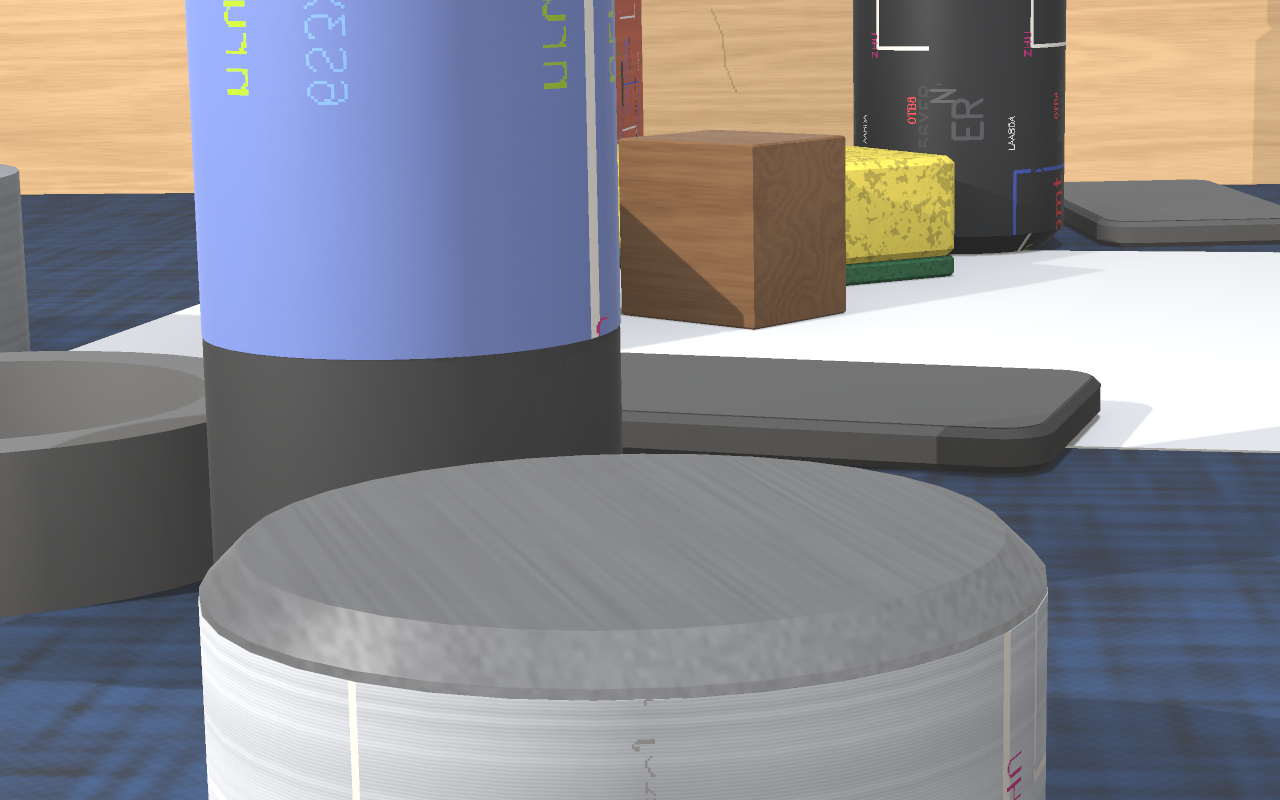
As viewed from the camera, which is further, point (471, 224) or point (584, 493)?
point (471, 224)

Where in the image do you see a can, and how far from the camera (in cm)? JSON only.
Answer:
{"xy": [627, 638], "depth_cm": 21.2}

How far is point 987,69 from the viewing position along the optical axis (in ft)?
2.446

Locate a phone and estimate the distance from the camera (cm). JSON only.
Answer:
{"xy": [854, 411], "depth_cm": 45.7}

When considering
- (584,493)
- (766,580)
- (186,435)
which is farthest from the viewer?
(186,435)

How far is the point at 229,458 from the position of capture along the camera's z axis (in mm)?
343

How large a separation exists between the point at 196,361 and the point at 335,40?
0.404 feet

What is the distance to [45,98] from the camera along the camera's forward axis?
1.080m

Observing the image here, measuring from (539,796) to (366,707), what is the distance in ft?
0.057

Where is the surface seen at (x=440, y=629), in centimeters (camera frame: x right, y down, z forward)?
(-1.7, 2.0, 21.5)

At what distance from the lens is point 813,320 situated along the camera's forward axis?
629 mm

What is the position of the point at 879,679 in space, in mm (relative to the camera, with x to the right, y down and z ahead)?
(21, 24, 216)

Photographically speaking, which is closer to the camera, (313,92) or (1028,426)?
(313,92)

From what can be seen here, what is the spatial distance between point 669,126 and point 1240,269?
0.384m

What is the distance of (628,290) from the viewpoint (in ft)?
2.104

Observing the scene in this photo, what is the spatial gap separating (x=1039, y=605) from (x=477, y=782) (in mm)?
59

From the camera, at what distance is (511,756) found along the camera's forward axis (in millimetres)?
211

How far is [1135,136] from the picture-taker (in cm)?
103.4

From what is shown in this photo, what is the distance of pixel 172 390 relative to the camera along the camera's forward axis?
42.4 cm
